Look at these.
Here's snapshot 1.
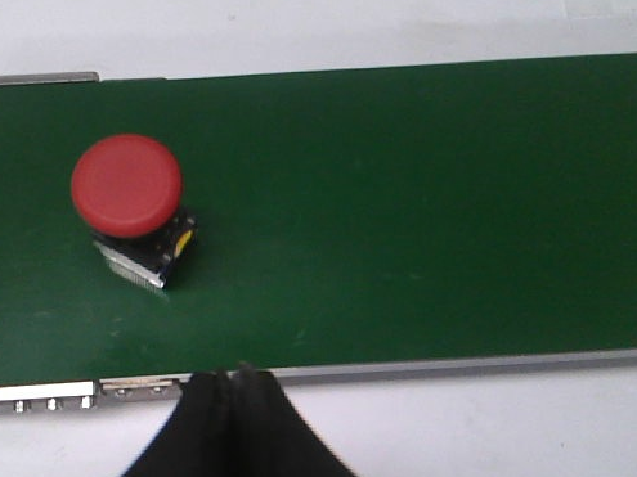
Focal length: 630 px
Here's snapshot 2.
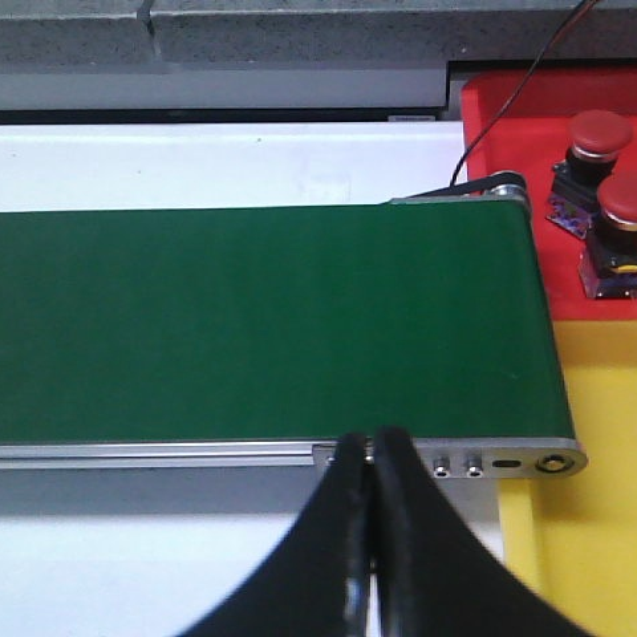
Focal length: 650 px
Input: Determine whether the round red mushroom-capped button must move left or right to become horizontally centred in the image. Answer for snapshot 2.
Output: left
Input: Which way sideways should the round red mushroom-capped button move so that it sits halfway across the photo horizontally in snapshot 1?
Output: right
